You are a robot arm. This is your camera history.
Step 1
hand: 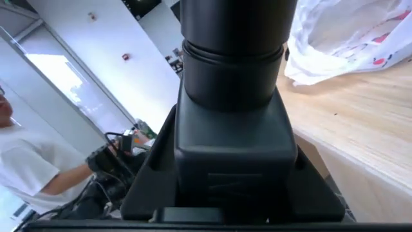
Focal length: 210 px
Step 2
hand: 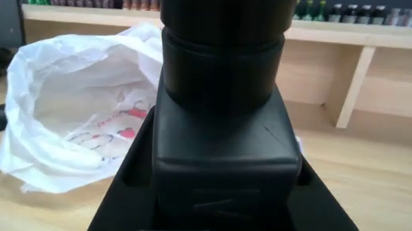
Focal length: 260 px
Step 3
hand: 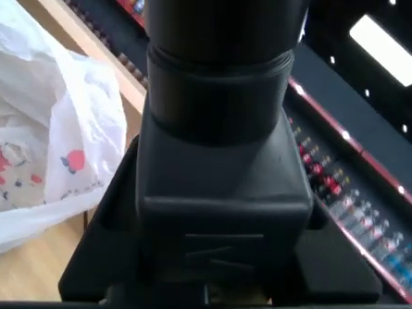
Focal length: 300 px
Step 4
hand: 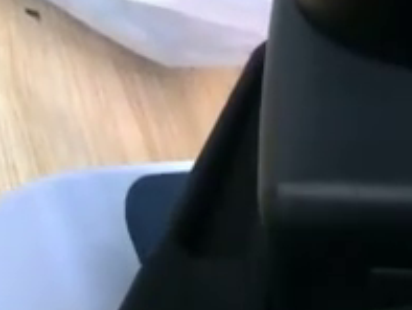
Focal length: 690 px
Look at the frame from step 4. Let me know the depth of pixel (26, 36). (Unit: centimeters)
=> Approximately 25.2 cm.
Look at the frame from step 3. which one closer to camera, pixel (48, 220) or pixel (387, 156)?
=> Pixel (48, 220), I think.
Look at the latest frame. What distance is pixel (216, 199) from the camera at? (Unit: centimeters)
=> Somewhere near 9.1 cm.
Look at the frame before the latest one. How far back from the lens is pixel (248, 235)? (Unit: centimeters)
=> The depth is 6.5 cm.
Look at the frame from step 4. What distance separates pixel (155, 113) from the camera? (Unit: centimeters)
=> 30.1 cm, roughly.
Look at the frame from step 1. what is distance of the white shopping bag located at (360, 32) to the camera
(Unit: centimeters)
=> Looks like 49.3 cm.
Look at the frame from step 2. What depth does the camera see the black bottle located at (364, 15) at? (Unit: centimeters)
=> Around 164.6 cm.
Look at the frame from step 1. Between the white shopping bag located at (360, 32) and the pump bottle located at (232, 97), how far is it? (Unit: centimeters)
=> I get 59.1 cm.
